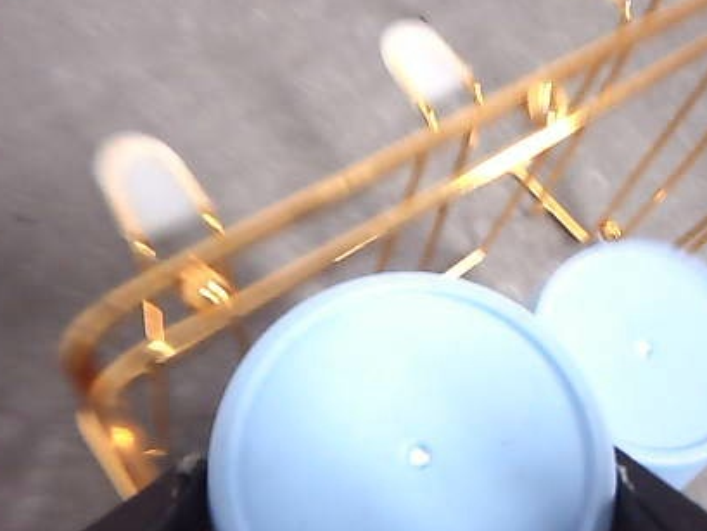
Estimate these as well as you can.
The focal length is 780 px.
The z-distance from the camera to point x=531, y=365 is 11.3 cm.
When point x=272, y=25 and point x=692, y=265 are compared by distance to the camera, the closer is point x=692, y=265.
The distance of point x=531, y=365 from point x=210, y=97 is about 30.2 cm.
